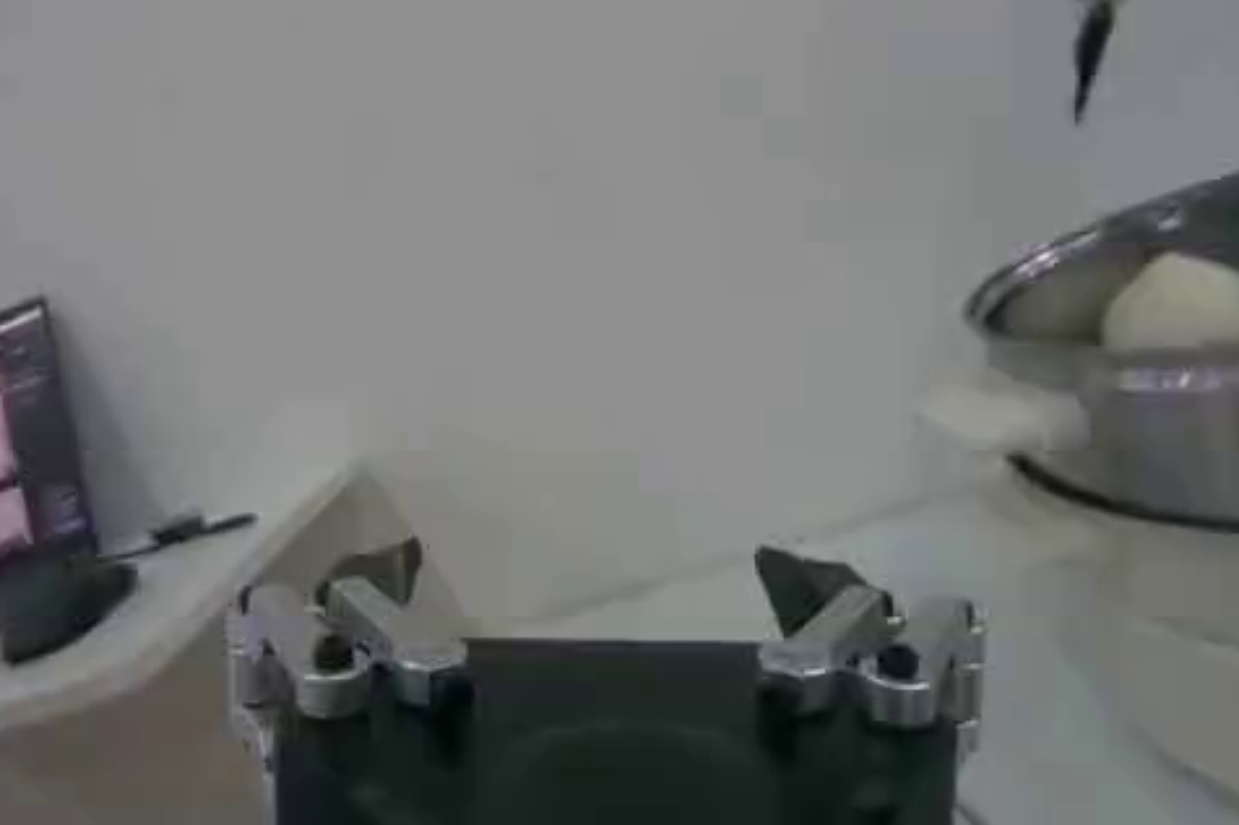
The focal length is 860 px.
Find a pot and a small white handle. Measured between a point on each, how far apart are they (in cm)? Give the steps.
Pot: at (1222, 438), depth ~ 30.5 cm
Small white handle: at (1003, 417), depth ~ 36.9 cm
Difference across the image ~ 4.5 cm
Depth difference = 36.9 - 30.5 = 6.4 cm
Straight-line distance = sqrt(difference across the image**2 + depth difference**2) = sqrt(4.5**2 + 6.4**2) = 7.8 cm
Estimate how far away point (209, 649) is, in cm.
85.3
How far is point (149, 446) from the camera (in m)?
0.85
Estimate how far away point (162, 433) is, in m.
0.85
